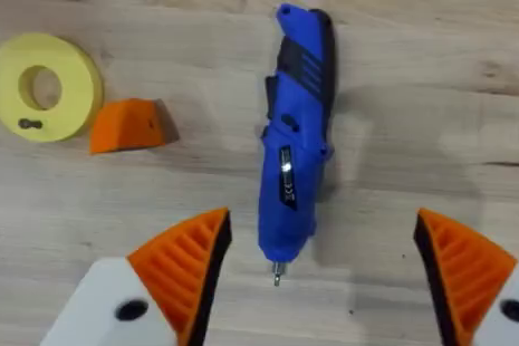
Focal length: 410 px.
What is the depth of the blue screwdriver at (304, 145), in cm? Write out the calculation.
Actual size ≈ 5.5 cm
Opposite edges: (263, 144), (331, 147)
Size in the image = √((331 − 263)² + (147 − 144)²) = 68 px
Distance = focal length × actual size ÷ size in the image = 410 × 5.5 ÷ 68 = 33.2 cm
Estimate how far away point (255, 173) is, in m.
0.363
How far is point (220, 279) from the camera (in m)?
0.378
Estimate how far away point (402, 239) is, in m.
0.372
